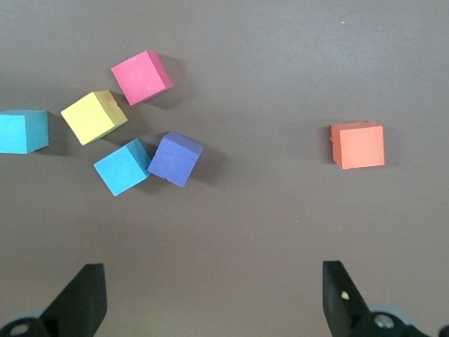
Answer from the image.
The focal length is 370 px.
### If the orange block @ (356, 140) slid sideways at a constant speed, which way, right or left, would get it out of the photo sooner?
Right

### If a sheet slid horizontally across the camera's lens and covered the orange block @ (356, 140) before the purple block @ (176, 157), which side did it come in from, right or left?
Right

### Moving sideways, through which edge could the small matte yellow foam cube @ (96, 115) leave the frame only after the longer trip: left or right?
Right

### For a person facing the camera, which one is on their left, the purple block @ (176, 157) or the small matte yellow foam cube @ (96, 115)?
The purple block

